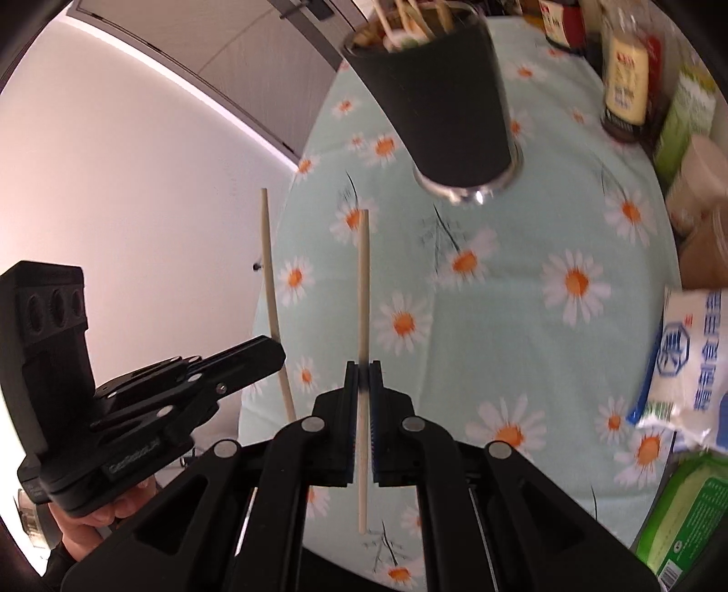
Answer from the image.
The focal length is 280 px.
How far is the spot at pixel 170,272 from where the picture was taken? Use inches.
Around 43.9 inches.

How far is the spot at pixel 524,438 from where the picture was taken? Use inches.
Around 6.3 inches.

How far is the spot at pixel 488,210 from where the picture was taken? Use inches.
Around 8.6 inches.

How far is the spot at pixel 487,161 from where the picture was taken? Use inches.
Around 7.4 inches.

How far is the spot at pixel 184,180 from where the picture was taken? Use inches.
Around 43.0 inches.

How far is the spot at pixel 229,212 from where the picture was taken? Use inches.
Around 53.5 inches.

